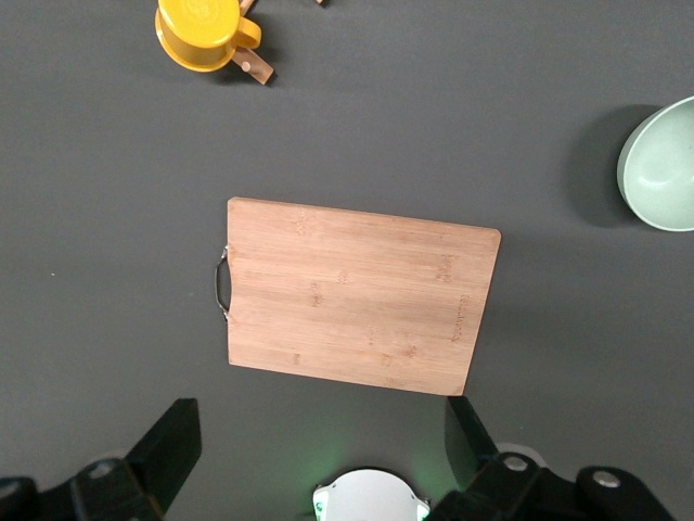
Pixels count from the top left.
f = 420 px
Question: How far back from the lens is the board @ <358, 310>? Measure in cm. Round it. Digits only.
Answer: 55

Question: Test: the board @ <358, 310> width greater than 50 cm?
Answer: No.

